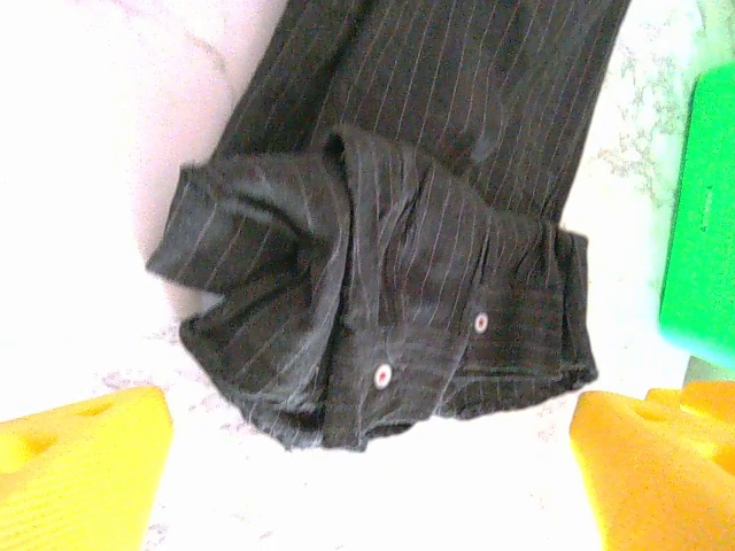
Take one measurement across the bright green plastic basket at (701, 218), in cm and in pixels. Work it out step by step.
Physical size ≈ 29.7 cm
Edge pixels: (696, 80), (696, 355)
Size in pixels = 355 - 80 = 275 px
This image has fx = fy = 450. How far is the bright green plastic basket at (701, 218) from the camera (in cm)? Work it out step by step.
Distance = focal length × physical size / size in pixels = 450 × 29.7 / 275 = 48.6 cm
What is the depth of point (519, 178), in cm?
29.6
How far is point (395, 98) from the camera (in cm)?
21.6
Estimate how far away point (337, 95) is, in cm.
20.1
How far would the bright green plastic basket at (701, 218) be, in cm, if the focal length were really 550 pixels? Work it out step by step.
Distance = focal length × physical size / size in pixels = 550 × 29.7 / 275 = 59.4 cm
